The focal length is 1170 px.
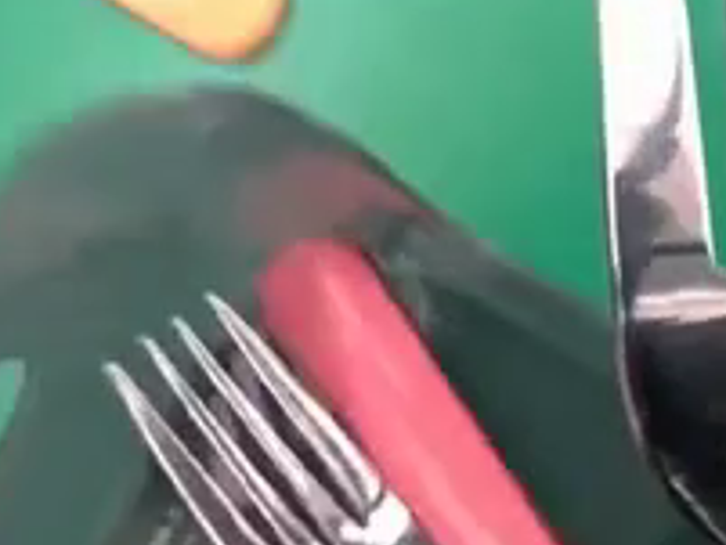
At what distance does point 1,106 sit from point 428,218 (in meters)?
0.069

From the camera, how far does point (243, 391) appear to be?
196 mm

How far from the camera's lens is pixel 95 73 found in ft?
0.683

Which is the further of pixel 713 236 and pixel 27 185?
pixel 27 185

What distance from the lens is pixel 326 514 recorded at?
0.191 meters

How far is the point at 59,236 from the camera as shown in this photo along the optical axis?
20.9cm

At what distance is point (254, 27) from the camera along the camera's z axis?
20.5 centimetres

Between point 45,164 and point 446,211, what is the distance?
6.4cm

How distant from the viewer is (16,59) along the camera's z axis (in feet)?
0.688

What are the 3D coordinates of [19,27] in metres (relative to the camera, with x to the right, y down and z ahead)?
(-0.052, -0.038, 0.210)

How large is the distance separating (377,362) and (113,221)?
5.2cm

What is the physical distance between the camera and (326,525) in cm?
19.1

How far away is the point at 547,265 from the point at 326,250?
0.037 meters

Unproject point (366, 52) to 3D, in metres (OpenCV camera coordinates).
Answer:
(0.002, -0.036, 0.204)

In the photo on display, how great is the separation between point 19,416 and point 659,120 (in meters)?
0.147

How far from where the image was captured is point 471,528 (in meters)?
0.183

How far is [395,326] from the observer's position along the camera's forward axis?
0.190 metres

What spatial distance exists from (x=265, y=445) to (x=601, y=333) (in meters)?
0.058

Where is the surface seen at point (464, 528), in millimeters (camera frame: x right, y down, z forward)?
(16, 40, 183)

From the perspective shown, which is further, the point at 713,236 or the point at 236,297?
the point at 236,297
